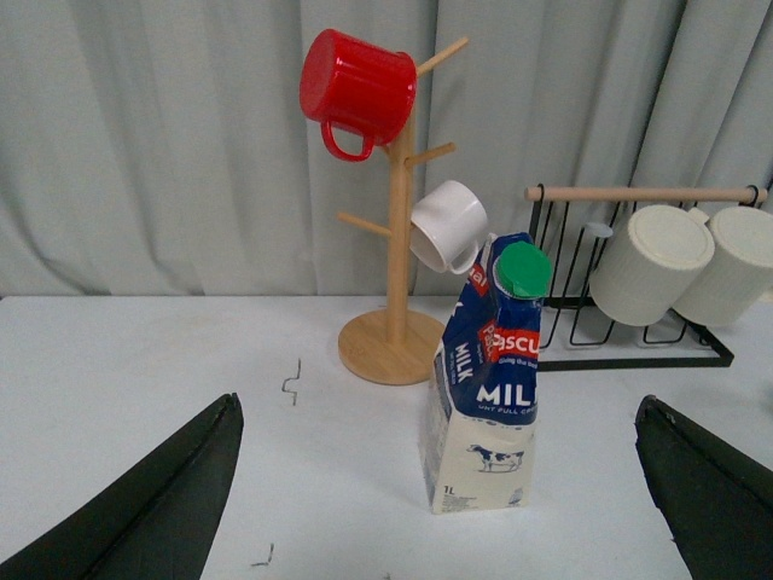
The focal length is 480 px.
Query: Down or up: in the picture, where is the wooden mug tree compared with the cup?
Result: down
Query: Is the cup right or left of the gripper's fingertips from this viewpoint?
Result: right
